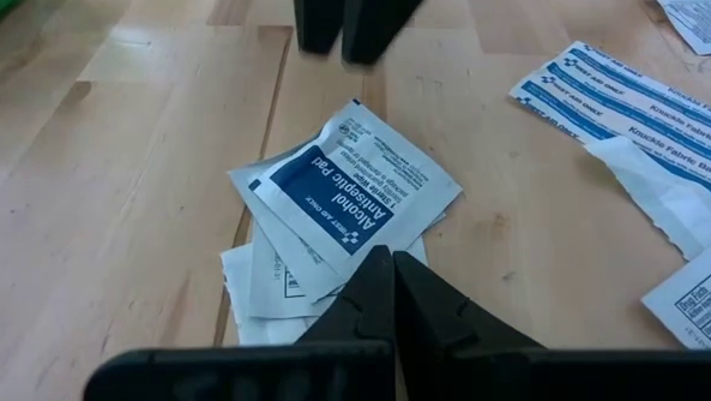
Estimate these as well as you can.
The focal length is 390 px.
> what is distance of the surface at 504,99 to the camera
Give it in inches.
6 inches.
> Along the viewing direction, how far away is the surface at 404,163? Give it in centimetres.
13 centimetres.
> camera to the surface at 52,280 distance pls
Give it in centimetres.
11 centimetres.
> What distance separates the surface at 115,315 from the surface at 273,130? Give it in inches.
3 inches.
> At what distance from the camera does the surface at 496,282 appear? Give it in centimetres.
11 centimetres.
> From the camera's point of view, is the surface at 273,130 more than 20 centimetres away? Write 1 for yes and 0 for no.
0
